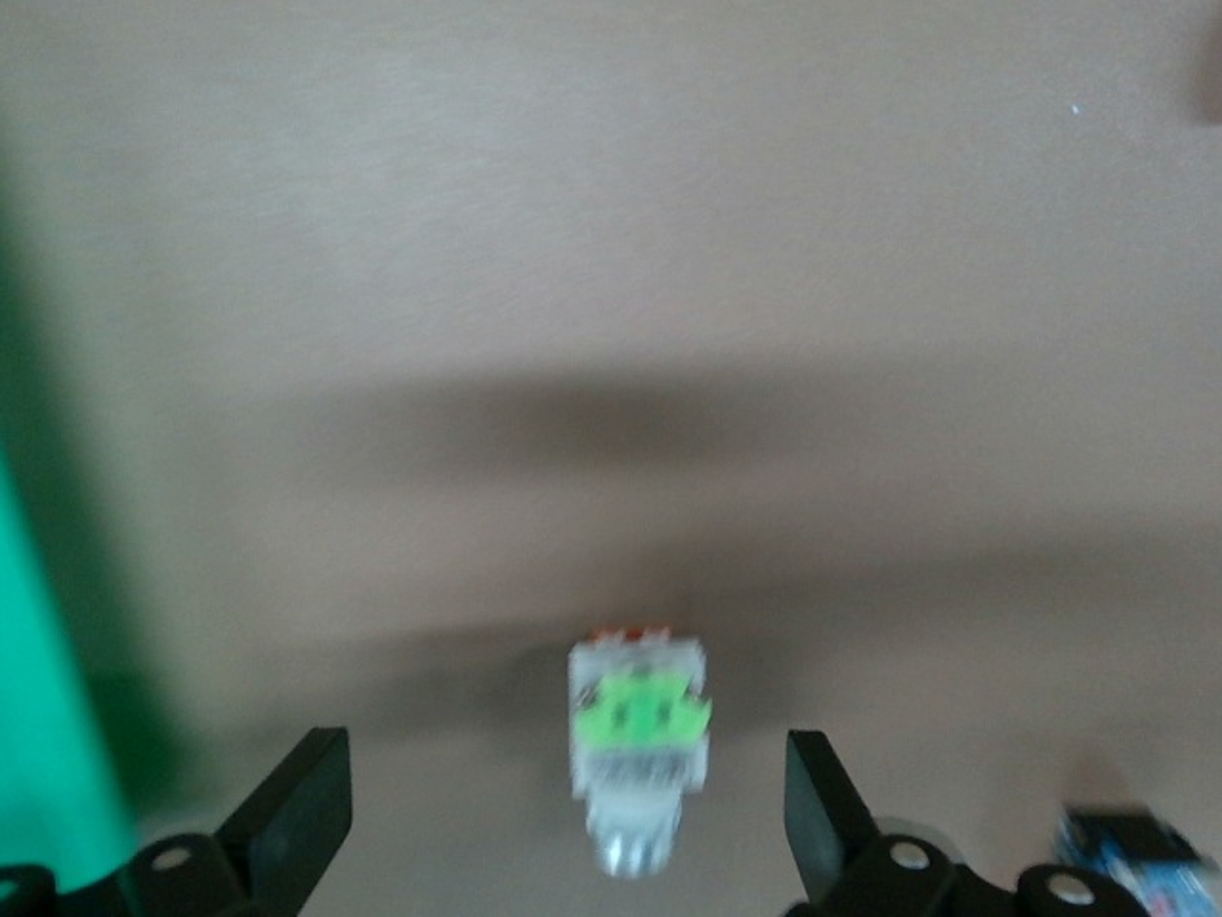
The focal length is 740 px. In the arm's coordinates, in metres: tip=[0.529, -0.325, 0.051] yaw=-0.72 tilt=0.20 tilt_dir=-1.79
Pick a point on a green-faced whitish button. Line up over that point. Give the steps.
Green-faced whitish button: pixel (642, 747)
Going straight down, the gripper lands at: (562, 624)
Offset right in the picture: about 0.021 m
Offset up in the picture: about -0.028 m
Picture right, in the arm's axes = (cos(yaw), sin(yaw)) = (cos(-0.72), sin(-0.72)) = (0.752, -0.659)
Picture up, in the arm's axes = (-sin(yaw), cos(yaw)) = (0.659, 0.752)
Move = offset right * picture right + offset up * picture up = 0.021 * (0.752, -0.659) + (-0.028) * (0.659, 0.752) = (-0.003, -0.035) m
New position = tip + move = (0.529, -0.325) + (-0.003, -0.035) = (0.526, -0.360) m
Distance to move = sqrt((-0.003)^2 + (-0.035)^2) = 0.035 m
Lined up already (within 0.02 m)? 0.035 >= 0.02, so no
